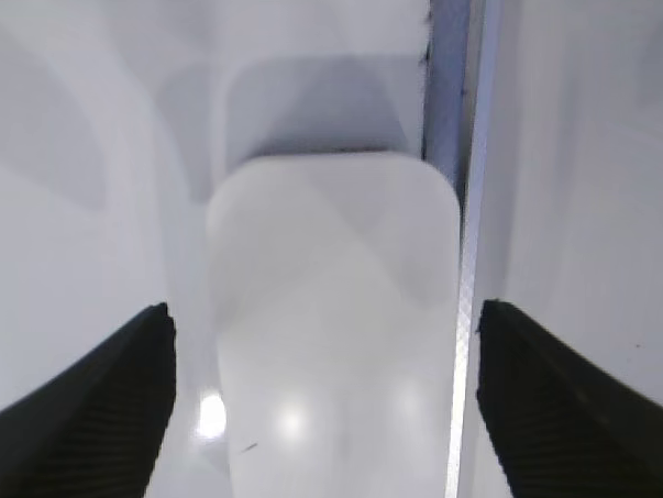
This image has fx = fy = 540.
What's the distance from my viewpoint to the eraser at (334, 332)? 13.6cm
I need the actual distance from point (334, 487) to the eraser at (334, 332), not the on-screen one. 5.1cm
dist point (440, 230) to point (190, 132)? 7.1cm
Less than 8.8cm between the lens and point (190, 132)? no
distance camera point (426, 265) 13.3cm
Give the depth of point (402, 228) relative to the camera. 12.9cm
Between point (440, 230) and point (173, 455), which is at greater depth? point (173, 455)
